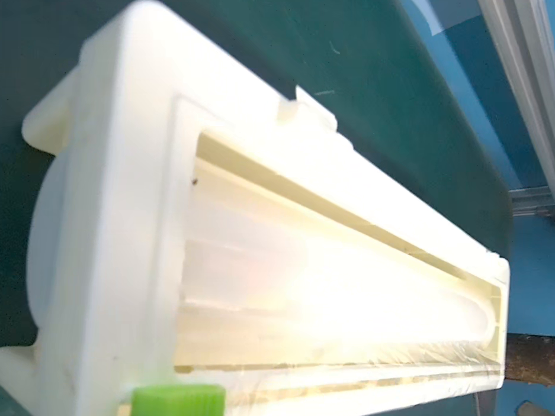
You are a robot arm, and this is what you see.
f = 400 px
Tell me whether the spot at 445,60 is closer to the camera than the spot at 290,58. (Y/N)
N
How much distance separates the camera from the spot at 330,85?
26.8 cm
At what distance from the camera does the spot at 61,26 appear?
14.0 cm
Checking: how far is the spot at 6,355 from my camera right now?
11.1 cm
